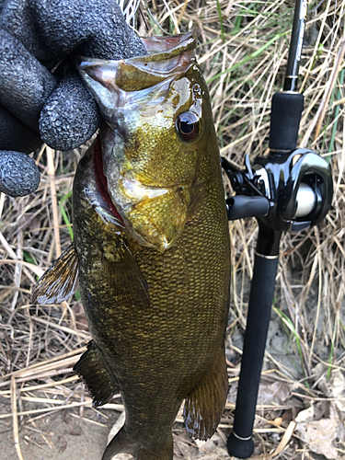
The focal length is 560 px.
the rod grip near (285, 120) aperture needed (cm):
3
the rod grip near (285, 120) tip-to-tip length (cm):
5
